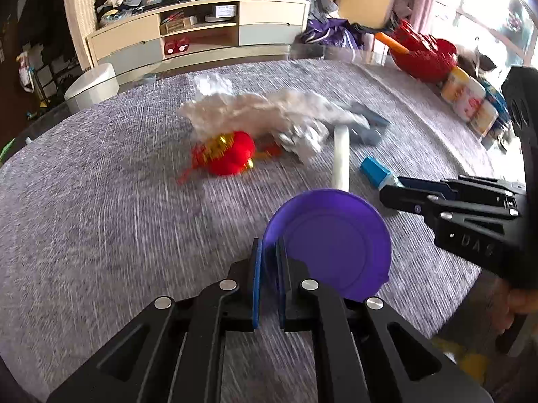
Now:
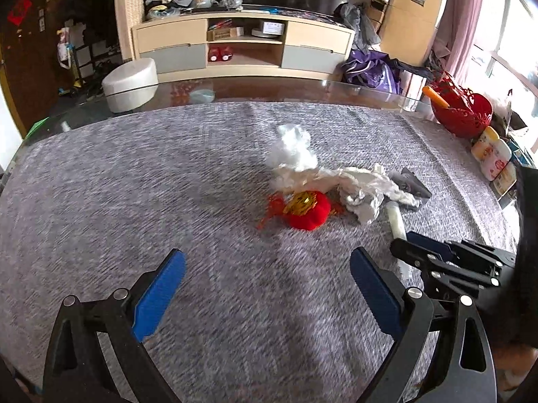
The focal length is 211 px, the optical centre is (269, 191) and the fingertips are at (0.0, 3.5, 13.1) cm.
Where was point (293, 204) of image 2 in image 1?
[210, 148]
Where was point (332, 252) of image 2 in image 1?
[268, 197]
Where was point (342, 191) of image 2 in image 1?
[274, 130]
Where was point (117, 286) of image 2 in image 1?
[64, 267]
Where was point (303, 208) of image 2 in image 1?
[220, 150]
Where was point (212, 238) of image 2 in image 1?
[137, 201]
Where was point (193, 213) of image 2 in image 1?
[123, 181]
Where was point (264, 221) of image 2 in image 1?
[187, 175]
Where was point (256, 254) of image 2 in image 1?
[179, 209]
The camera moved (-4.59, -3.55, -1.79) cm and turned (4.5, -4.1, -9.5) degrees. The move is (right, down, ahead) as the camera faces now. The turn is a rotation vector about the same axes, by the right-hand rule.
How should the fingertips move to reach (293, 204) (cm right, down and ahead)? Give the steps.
In image 1: (210, 148)
Lens distortion: small
Corrected for the turn = (210, 148) rotated by (-4.5, 4.1, 9.5) degrees = (233, 158)
Parallax in x = 233 - 293 = -60 px
Pixels from centre = 233 - 269 = -36 px
Depth = (focal length · move right - pixels from centre · move ahead) / parallax = (211 · (-4.59) - (-36) · (-1.79)) / (-60) = (-968.49 - 64.44) / (-60) = -1032.93 / (-60) = 17.2 cm
Right of the camera = (x - centre x) · depth / focal length = (293 - 269) · 17.2 / 211 = 2.0 cm
Down from the camera = (y - centre y) · depth / focal length = (204 - 191) · 17.2 / 211 = 1.1 cm
From the fingertips = (right, down, depth) - fingertips = (2.0, 1.1, 17.2) - (0.0, 3.5, 13.1) = (2.0, -2.4, 4.1) cm
Between the fingers? no
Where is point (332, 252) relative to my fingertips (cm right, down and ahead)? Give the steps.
In image 1: (268, 197)
Lens distortion: too large to triangulate
Depth by eye ≈ 16.9 cm
Right of the camera ≈ 5.4 cm
Down from the camera ≈ 5.2 cm
From the fingertips = (right, down, depth) - fingertips = (5.4, 5.2, 16.9) - (0.0, 3.5, 13.1) = (5.4, 1.7, 3.8) cm
Between the fingers? no
